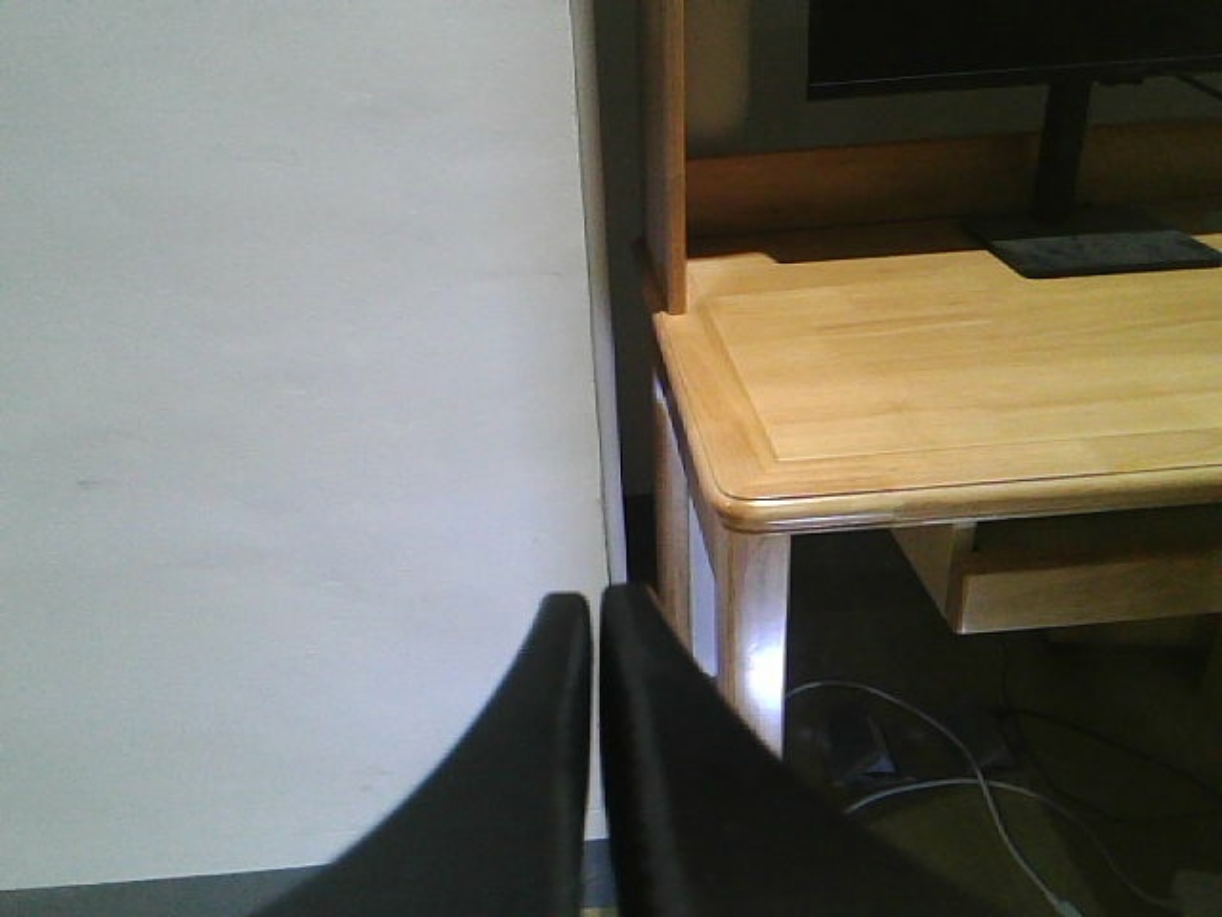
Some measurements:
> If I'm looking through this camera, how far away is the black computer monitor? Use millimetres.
773
